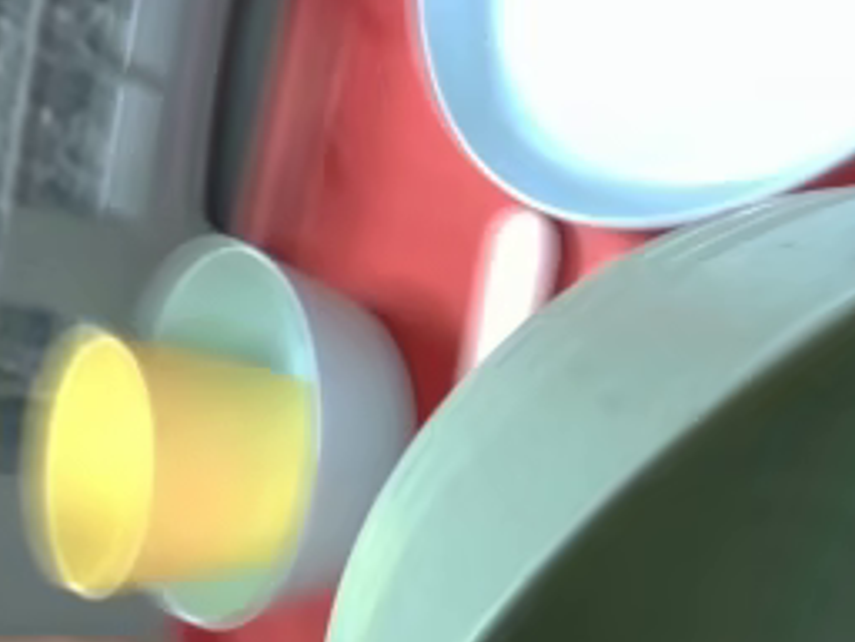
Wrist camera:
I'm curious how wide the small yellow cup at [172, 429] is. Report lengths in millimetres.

Roughly 64 mm.

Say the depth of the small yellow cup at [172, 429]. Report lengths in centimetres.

28.4 cm, roughly.

